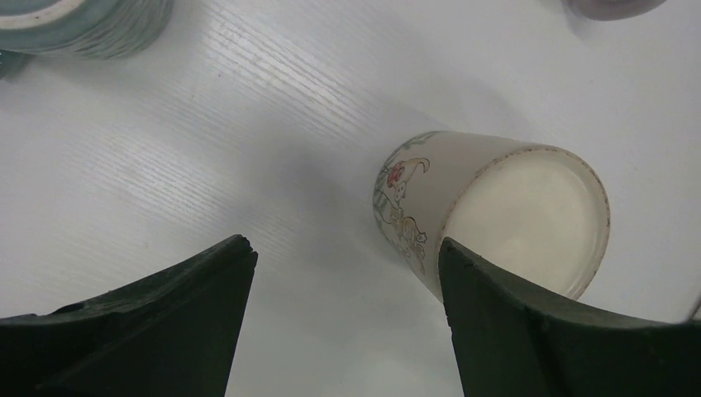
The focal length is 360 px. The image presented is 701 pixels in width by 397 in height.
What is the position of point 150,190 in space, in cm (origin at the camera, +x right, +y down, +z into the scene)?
(-13.7, -0.8, 23.8)

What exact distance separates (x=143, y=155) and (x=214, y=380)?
0.18 m

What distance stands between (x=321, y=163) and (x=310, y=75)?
60mm

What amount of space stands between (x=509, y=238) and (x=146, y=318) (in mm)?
159

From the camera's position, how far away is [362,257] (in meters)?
0.28

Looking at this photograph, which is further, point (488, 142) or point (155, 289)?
point (488, 142)

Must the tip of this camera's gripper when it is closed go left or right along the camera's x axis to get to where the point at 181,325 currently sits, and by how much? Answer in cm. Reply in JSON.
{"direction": "left", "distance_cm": 3.9}

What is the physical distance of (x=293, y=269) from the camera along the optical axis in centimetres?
27.3

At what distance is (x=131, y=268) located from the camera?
24.8cm

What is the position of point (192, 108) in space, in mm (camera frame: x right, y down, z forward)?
(-106, -61, 231)

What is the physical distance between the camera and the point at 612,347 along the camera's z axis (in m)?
0.05

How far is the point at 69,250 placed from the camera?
0.776 feet

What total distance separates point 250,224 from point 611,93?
0.31 metres

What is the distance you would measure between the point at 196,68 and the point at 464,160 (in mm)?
174

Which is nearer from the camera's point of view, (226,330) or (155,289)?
(155,289)

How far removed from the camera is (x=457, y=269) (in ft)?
0.39

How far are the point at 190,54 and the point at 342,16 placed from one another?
0.329 feet

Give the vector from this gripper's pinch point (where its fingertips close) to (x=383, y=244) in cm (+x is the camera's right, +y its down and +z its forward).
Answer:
(2.7, 1.6, 13.4)

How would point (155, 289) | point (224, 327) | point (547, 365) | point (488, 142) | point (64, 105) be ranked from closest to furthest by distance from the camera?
point (547, 365) → point (155, 289) → point (224, 327) → point (488, 142) → point (64, 105)

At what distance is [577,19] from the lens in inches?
10.66

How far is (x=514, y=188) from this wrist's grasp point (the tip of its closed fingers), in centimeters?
8.8

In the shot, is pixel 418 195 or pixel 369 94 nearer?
pixel 418 195

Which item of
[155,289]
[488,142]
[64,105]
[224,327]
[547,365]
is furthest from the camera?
[64,105]

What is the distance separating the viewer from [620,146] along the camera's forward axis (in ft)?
1.01

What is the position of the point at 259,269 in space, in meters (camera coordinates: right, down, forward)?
(-0.072, 0.050, 0.267)

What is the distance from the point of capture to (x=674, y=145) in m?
0.32

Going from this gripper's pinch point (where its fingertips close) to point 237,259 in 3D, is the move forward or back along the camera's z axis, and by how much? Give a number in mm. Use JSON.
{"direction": "back", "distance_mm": 21}
